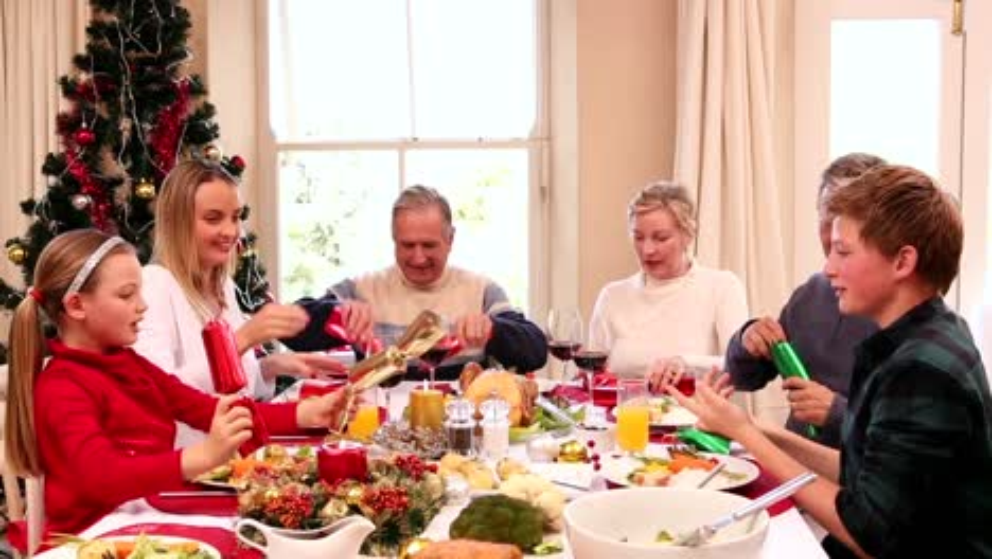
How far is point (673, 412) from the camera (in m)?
2.35
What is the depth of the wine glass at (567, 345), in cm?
252.7
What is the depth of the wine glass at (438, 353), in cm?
240.7
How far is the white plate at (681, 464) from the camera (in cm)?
186.2
